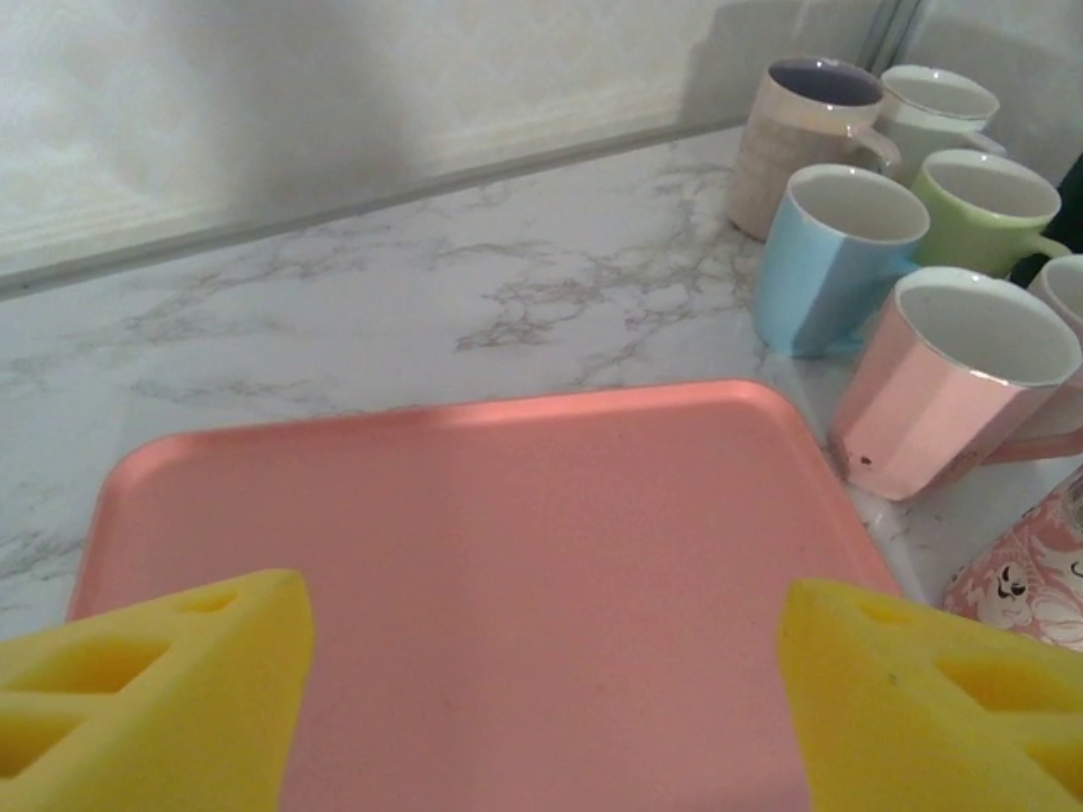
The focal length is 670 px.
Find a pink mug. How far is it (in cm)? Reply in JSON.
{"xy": [965, 376], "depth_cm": 28.6}
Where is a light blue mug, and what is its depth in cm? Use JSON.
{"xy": [814, 274], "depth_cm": 38.7}
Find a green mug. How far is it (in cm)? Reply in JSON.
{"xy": [994, 235], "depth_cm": 39.8}
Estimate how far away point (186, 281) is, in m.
0.45
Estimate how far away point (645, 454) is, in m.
0.38
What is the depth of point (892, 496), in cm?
36.3
